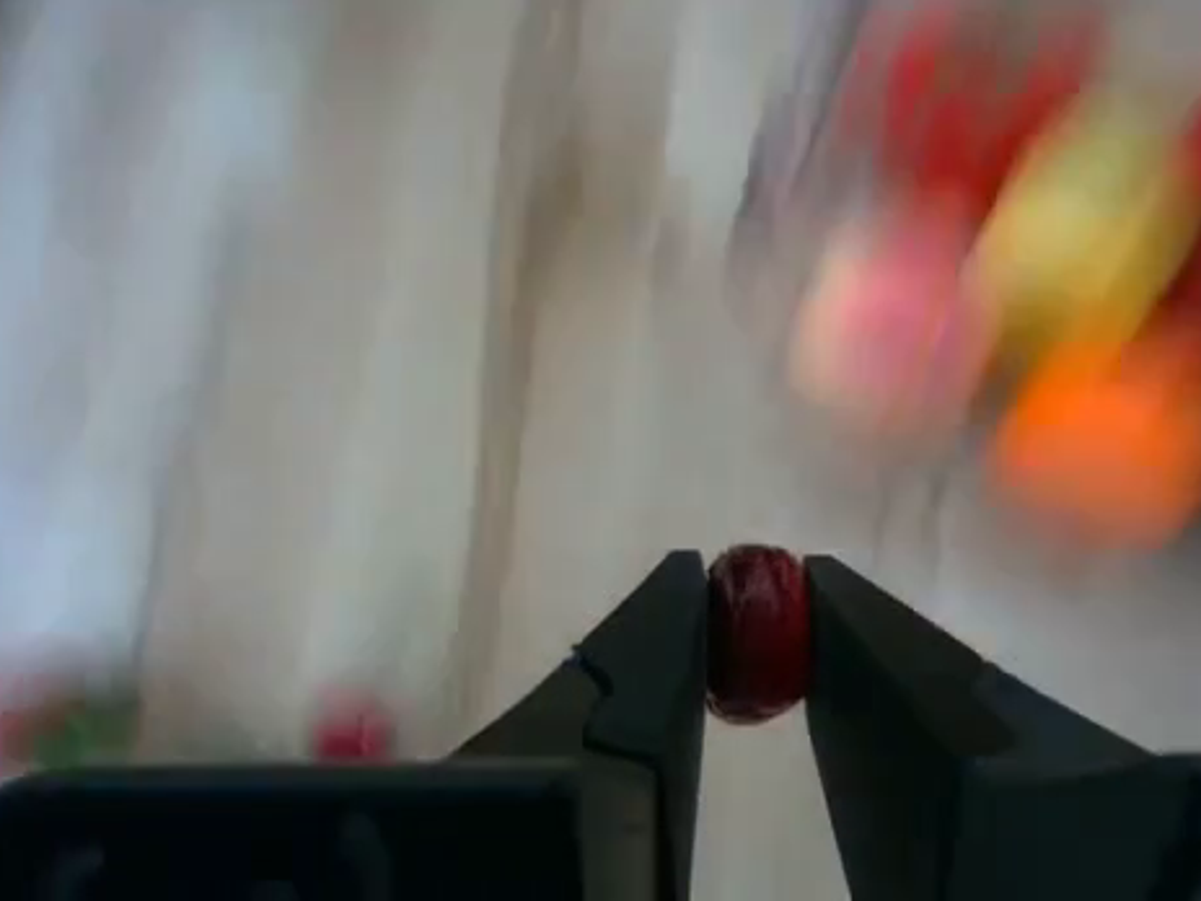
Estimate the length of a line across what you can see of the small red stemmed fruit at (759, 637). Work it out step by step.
Actual span ≈ 2.0 cm
Opposite edges: (759, 547), (759, 721)
Span in pixels = 721 - 547 = 174 px
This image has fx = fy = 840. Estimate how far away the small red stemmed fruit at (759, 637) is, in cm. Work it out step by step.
Depth = focal length * actual span / span in pixels = 840 * 2.0 / 174 = 9.7 cm
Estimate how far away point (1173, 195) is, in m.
0.200
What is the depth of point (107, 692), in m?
0.235
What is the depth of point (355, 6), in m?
0.287
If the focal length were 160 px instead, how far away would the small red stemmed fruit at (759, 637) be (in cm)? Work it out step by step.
Depth = focal length * actual span / span in pixels = 160 * 2.0 / 174 = 1.8 cm
